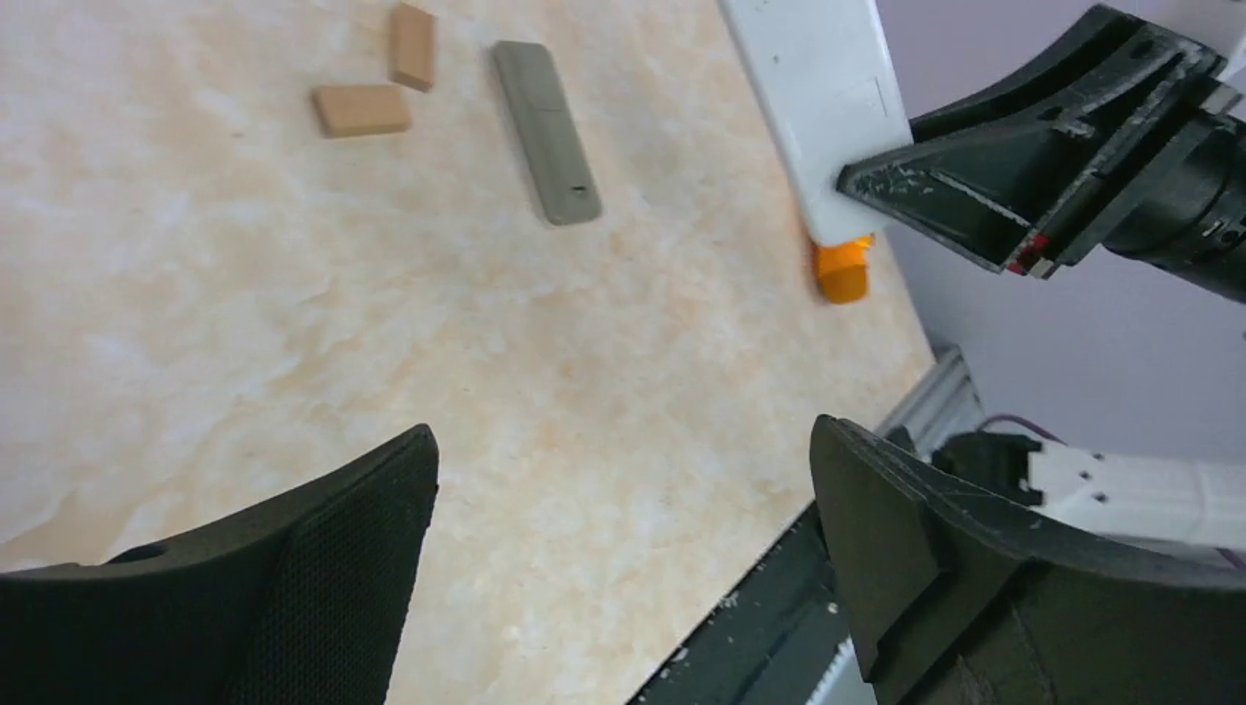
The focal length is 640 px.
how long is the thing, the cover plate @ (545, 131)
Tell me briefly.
The span of the cover plate @ (545, 131) along its longest direction is 0.133 metres.

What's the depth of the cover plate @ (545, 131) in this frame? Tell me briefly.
Looking through the camera, the cover plate @ (545, 131) is about 0.435 metres away.

